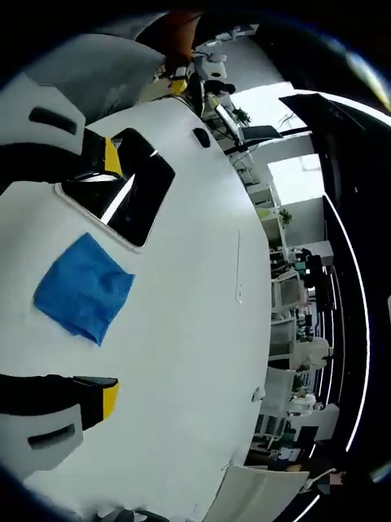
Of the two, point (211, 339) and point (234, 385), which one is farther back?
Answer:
point (234, 385)
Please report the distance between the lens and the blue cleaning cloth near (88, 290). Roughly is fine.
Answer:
16 centimeters
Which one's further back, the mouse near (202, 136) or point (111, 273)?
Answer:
the mouse near (202, 136)
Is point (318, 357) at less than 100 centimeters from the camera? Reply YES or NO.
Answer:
NO
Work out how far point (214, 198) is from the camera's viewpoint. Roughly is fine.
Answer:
52 centimeters
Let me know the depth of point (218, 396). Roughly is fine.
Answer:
37 centimeters
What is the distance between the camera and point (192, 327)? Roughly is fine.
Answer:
33 centimeters
